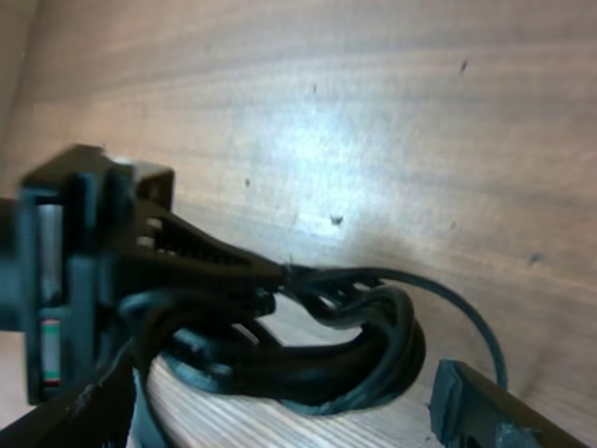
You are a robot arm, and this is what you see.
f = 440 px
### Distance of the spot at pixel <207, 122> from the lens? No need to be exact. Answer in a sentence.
In this image, the depth of the spot at pixel <207, 122> is roughly 0.46m.

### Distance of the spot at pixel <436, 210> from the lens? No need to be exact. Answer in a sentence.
In this image, the depth of the spot at pixel <436, 210> is roughly 0.30m.

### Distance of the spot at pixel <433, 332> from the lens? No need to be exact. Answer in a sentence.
In this image, the depth of the spot at pixel <433, 332> is roughly 0.29m.

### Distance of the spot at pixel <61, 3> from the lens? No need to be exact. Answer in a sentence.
In this image, the depth of the spot at pixel <61, 3> is roughly 0.75m.

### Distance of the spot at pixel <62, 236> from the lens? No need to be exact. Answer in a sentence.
In this image, the depth of the spot at pixel <62, 236> is roughly 0.16m.

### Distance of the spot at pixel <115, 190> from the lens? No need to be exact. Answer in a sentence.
In this image, the depth of the spot at pixel <115, 190> is roughly 0.19m.

